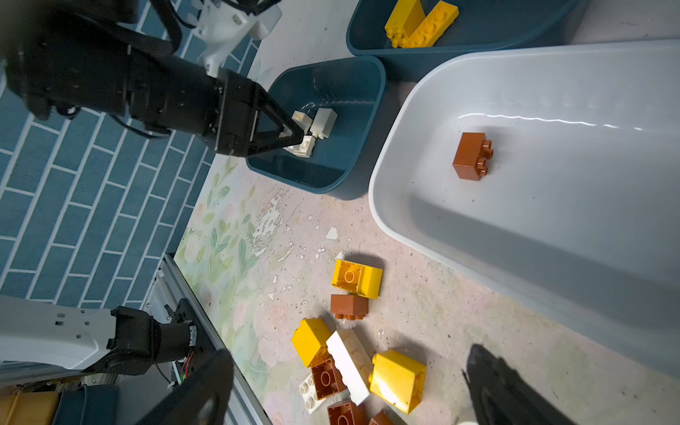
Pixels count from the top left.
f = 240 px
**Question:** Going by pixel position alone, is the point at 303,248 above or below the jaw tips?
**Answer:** above

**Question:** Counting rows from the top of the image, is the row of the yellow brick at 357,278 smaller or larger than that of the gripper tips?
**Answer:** smaller

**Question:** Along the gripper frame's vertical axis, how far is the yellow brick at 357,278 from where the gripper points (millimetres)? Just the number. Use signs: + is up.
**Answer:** -91

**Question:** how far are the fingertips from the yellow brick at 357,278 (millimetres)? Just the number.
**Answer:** 183

